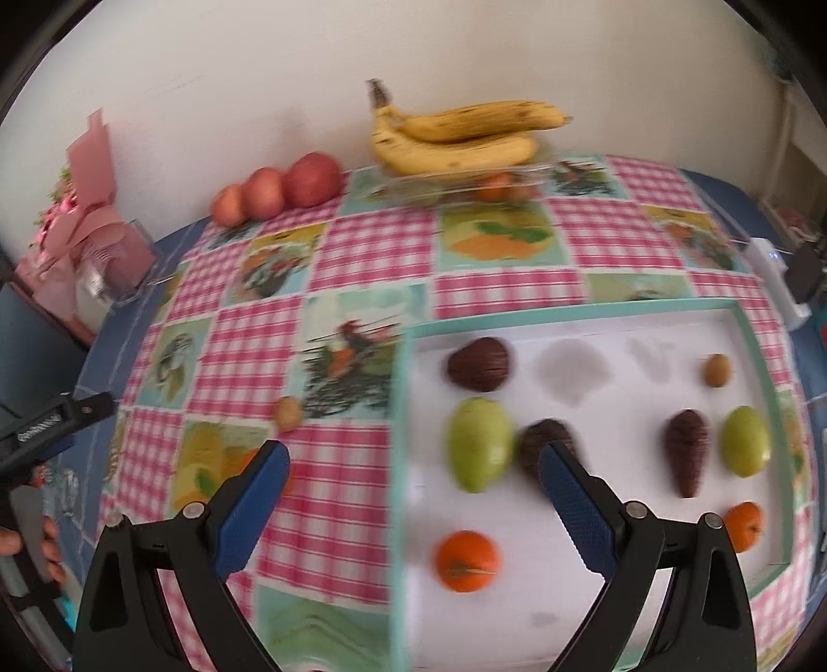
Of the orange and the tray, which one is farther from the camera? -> the tray
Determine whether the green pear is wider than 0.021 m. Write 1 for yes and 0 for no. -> 1
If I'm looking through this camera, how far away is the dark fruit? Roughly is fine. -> around 0.15 m
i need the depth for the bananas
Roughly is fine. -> around 0.27 m
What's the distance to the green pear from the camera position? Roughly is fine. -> around 0.15 m
